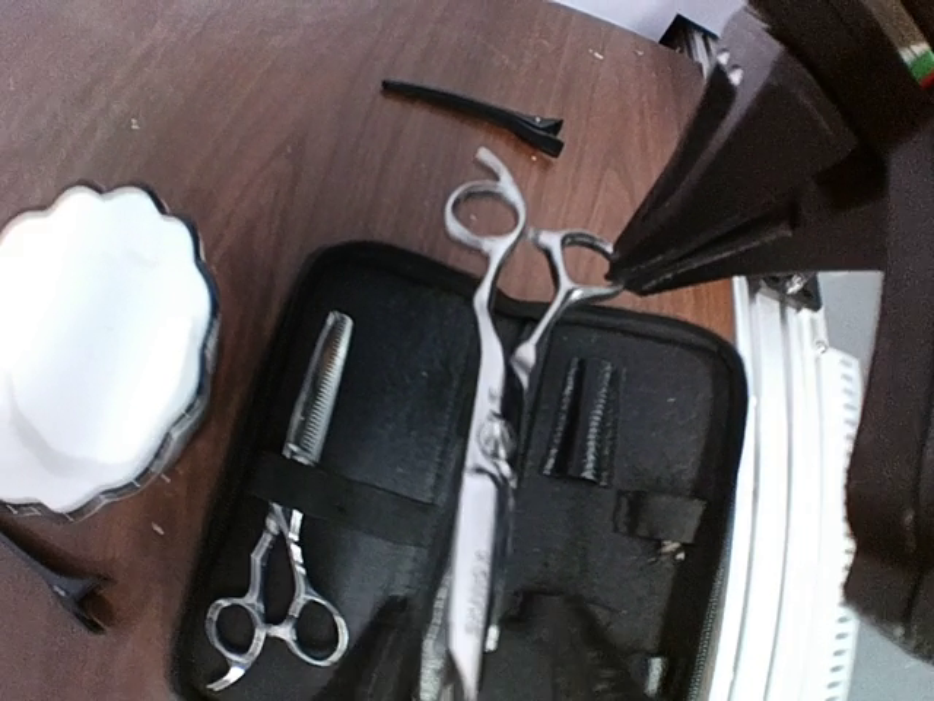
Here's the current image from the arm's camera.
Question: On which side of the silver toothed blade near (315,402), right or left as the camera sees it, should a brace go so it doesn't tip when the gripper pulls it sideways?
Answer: Right

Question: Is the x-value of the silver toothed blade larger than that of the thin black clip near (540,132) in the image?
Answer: No

